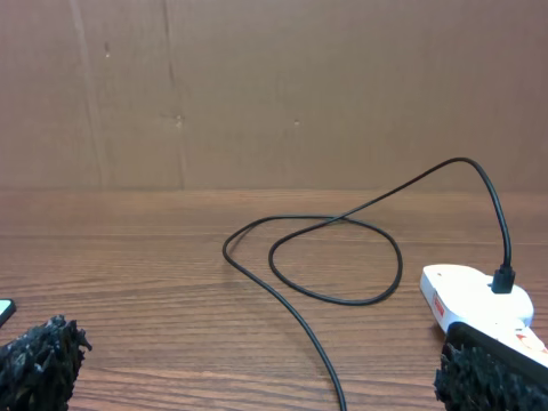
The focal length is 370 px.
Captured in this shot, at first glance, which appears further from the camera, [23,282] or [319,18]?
[319,18]

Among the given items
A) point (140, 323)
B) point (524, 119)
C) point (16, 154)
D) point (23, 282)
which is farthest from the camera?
point (16, 154)

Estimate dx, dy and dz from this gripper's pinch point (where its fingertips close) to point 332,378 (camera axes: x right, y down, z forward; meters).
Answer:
(0.049, 0.101, 0.196)

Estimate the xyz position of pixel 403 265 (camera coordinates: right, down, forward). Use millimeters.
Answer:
(151, 70, 436)

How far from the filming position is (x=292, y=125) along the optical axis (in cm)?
59.6

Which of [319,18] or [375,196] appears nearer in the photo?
[319,18]

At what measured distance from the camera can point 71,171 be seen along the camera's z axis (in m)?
0.643

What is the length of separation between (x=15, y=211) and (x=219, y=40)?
0.417 m

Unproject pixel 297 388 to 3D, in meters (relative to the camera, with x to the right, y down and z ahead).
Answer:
(0.018, 0.143, 0.290)

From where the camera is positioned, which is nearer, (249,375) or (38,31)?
(249,375)

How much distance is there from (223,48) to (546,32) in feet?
1.513

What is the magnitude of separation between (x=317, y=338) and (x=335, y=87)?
1.261 ft

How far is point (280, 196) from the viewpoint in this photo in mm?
611

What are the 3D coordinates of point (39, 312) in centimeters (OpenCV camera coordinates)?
(-23.7, 10.8, 36.5)

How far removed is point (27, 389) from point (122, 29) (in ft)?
1.930

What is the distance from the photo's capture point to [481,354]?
0.262ft

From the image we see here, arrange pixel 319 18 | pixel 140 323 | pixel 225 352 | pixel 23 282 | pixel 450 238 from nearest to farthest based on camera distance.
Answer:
pixel 225 352 → pixel 140 323 → pixel 23 282 → pixel 450 238 → pixel 319 18

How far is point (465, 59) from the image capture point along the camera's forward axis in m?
0.546

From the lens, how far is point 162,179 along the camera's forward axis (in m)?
0.643

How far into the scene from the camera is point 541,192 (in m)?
0.616

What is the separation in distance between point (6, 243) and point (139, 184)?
0.224 meters

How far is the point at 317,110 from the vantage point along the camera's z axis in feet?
1.920

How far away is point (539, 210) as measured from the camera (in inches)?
21.94

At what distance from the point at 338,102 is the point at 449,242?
0.262 metres

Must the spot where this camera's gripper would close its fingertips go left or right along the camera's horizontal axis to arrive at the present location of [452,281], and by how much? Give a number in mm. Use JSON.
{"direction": "right", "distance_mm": 163}

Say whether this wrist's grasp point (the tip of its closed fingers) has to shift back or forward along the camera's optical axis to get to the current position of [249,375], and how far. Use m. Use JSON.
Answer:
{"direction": "forward", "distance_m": 0.206}

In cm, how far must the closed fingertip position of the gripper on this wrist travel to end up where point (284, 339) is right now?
25.5
